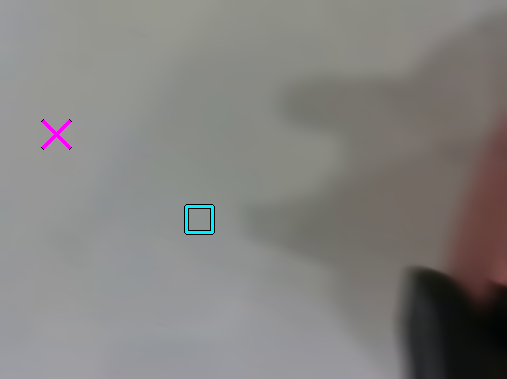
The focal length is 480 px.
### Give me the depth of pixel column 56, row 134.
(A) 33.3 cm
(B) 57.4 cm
A

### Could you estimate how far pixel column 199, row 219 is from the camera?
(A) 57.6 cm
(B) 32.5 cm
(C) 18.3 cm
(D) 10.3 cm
B

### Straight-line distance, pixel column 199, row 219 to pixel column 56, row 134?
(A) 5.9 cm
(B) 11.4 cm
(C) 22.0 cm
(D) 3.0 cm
B

